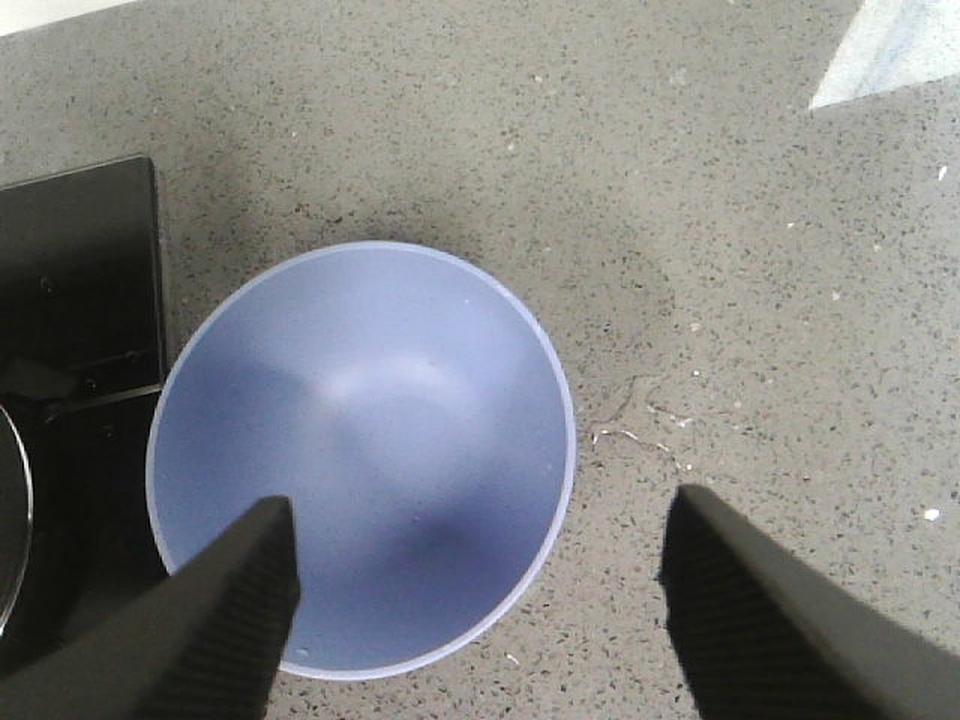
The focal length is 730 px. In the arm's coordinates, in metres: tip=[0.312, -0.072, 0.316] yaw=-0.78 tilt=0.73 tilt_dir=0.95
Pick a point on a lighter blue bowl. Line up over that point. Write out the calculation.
Lighter blue bowl: at (375, 383)
Going straight down, the gripper lands at: (558, 588)
Error right in the picture ≈ -0.074 m
Error up in the picture ≈ 0.088 m
Picture right, in the arm's axes = (cos(yaw), sin(yaw)) = (cos(-0.78), sin(-0.78)) = (0.711, -0.703)
Picture up, in the arm's axes = (-sin(yaw), cos(yaw)) = (0.703, 0.711)
Move = error right × picture right + error up × picture up = -0.074 × (0.711, -0.703) + 0.088 × (0.703, 0.711) = (0.009, 0.115) m
New position = tip + move = (0.312, -0.072) + (0.009, 0.115) = (0.321, 0.043) m
Length of the move = √(0.009² + 0.115²) = 0.115 m
Already lined up (within 0.02 m)? 0.115 ≥ 0.02, so no
